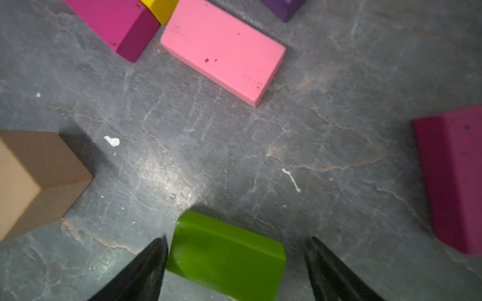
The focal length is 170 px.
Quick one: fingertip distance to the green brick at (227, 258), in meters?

0.009 meters

